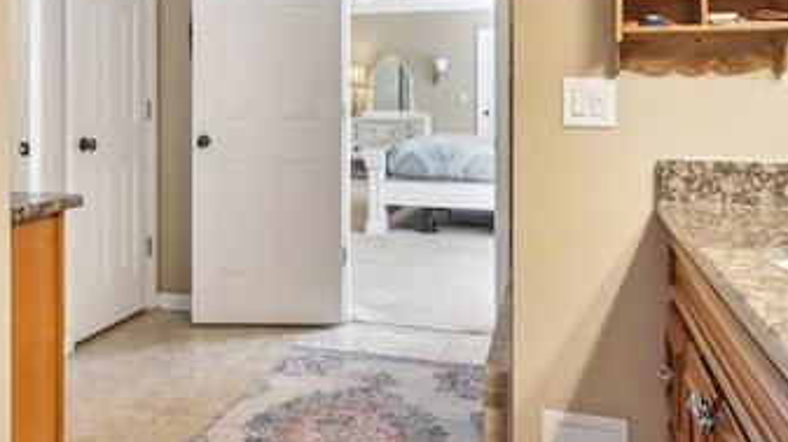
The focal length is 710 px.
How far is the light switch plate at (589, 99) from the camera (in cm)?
178.4
